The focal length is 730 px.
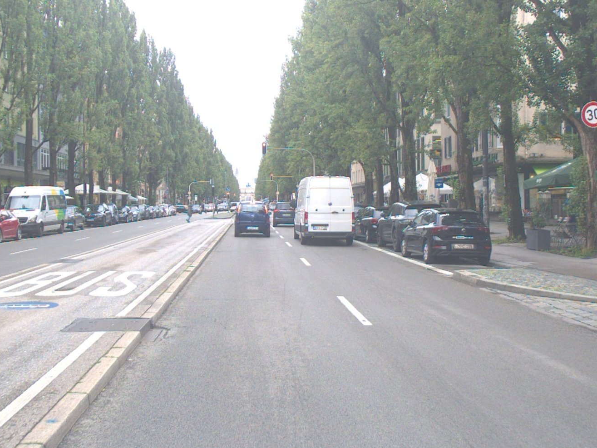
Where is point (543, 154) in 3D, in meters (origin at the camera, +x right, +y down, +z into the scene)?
(14.97, -4.04, 45.34)

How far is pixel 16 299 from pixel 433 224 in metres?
12.0

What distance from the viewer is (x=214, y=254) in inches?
873

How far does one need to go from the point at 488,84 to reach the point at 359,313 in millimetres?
15832

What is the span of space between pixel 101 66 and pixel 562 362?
6506 centimetres

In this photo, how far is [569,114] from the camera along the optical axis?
2137cm

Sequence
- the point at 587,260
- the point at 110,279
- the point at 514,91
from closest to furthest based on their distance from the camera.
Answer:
the point at 110,279, the point at 587,260, the point at 514,91

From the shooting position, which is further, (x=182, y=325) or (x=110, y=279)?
(x=110, y=279)

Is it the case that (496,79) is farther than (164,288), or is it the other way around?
(496,79)

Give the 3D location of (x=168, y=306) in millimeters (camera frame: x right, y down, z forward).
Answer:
(-1875, 1138, 10553)

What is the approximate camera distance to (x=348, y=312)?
10459 millimetres

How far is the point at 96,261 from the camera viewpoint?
17.7m

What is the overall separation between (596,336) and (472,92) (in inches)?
835

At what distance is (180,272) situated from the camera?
15039 millimetres

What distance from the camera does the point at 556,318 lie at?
10178 mm

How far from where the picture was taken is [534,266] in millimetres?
17857

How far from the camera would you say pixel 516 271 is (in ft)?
53.5

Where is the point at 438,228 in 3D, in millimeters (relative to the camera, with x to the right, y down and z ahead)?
(3690, 119, 19543)

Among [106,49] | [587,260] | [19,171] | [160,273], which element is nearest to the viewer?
[160,273]

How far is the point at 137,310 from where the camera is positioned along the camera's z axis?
9.86 meters

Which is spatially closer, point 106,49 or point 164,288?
point 164,288

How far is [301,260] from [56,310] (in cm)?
1117

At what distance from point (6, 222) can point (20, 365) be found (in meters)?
28.1
